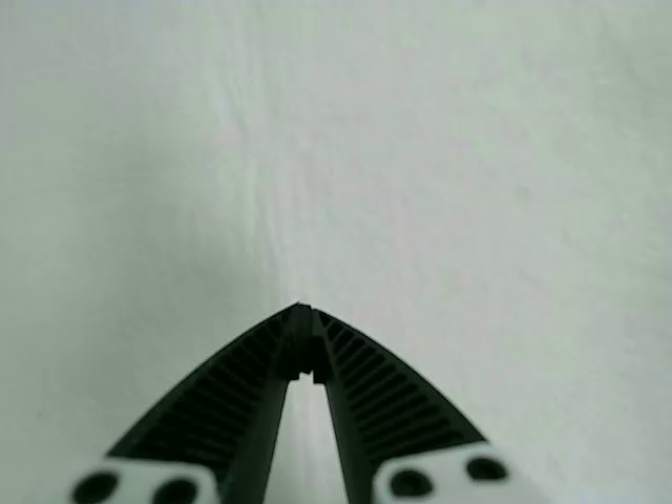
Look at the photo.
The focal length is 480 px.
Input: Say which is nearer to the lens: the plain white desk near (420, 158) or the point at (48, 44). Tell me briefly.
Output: Looks like the plain white desk near (420, 158).
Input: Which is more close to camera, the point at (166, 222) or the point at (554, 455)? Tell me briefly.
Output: the point at (554, 455)
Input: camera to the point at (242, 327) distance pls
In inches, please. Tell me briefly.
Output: 8.6 inches from the camera.
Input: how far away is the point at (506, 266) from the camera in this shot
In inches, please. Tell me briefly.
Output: Maybe 7.8 inches.
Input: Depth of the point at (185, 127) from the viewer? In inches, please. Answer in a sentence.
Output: It's 8.9 inches away.
